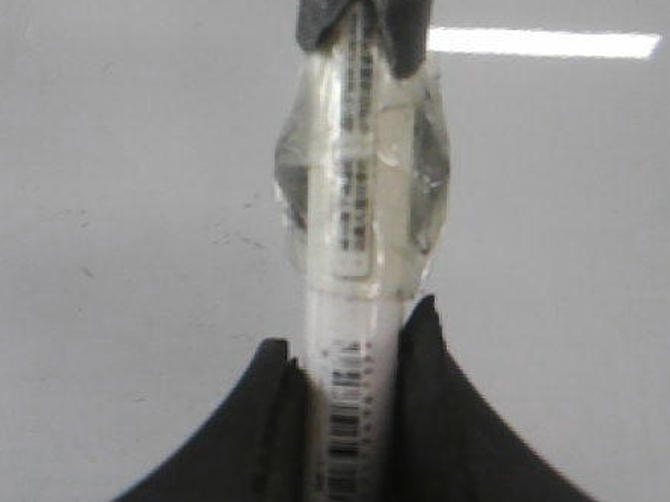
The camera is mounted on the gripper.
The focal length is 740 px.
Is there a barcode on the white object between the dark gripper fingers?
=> Yes, there is.
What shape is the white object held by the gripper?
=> It is long and narrow, like a tube.
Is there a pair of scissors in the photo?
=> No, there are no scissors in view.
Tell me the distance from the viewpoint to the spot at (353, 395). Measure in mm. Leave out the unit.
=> 109
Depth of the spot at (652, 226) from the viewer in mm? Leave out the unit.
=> 254
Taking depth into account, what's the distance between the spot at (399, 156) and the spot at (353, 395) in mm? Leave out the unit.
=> 35
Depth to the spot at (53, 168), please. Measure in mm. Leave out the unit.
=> 252
